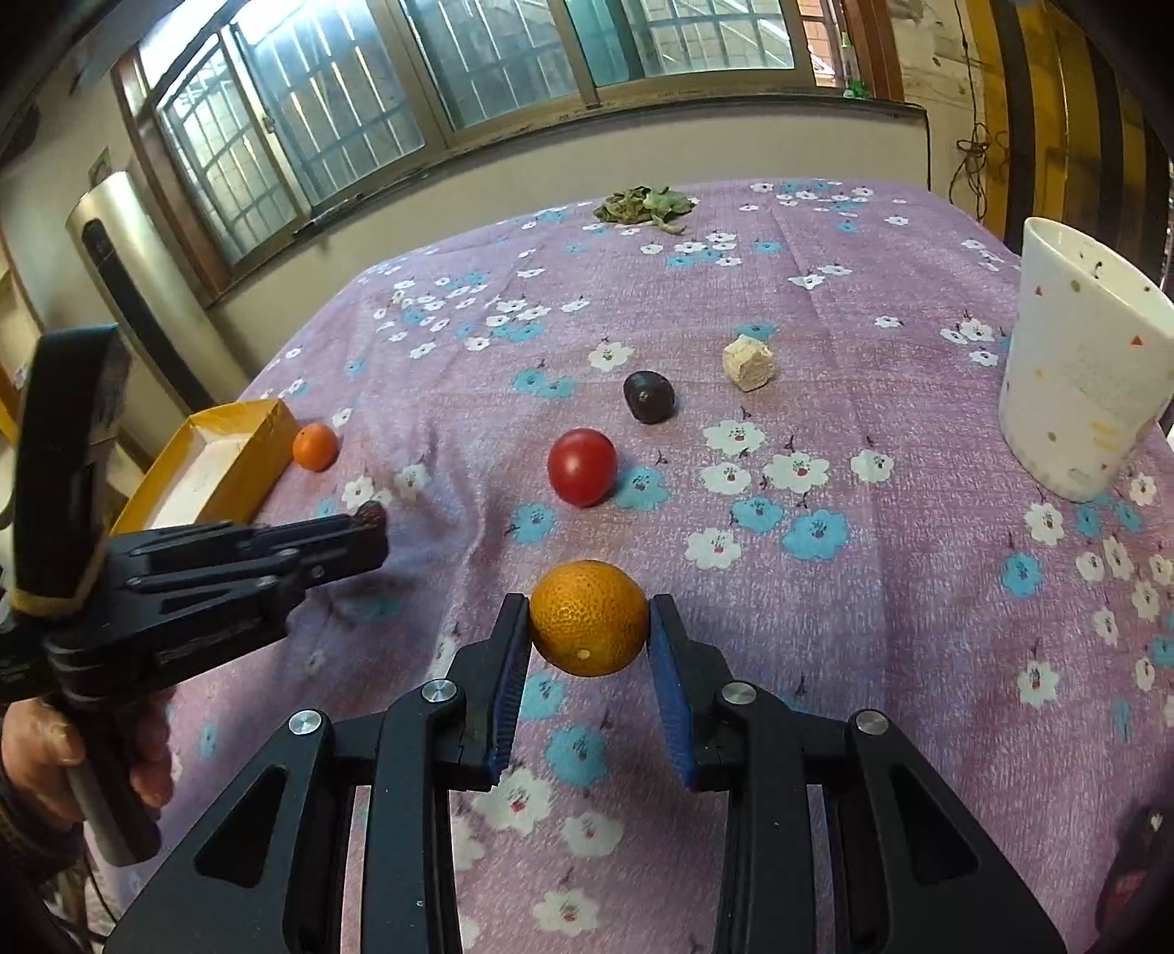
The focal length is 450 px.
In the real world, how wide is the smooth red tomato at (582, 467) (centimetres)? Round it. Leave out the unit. 3
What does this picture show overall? A black gripper holds an orange citrus fruit above a flowery cloth, with other small items, a cup and a second gripper around it, in a room with barred windows.
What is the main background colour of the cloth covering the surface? Purple
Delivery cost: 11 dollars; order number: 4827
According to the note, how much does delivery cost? 11 dollars
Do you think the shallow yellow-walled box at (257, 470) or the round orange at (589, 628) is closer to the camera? round orange
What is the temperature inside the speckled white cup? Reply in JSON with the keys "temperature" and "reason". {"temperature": null, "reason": "A photo can't show how warm or cold the inside of the cup is."}
